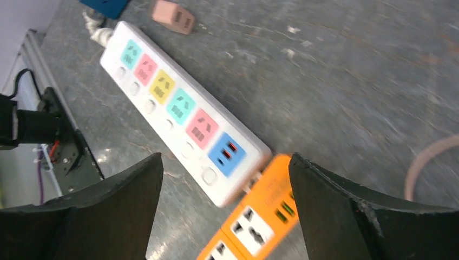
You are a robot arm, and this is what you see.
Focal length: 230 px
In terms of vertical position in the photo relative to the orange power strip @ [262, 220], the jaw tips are further up.
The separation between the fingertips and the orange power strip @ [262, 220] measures 0.099 m.
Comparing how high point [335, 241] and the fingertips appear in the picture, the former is lower.
